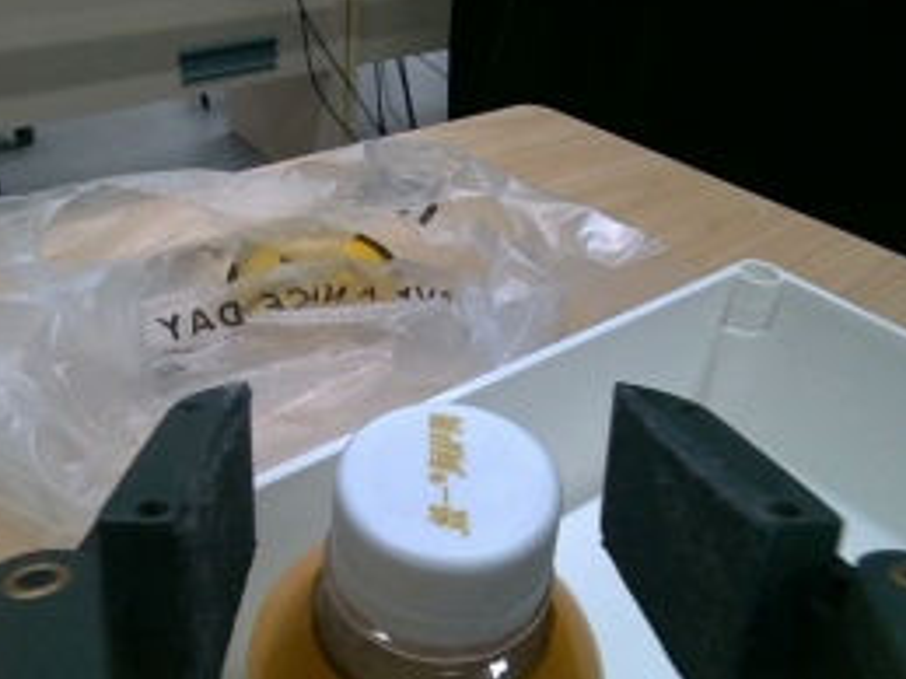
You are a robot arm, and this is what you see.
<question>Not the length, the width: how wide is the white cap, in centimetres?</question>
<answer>2.4</answer>
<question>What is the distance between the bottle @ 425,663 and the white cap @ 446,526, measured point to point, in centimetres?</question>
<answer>1.6</answer>
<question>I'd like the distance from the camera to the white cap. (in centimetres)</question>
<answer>8.0</answer>
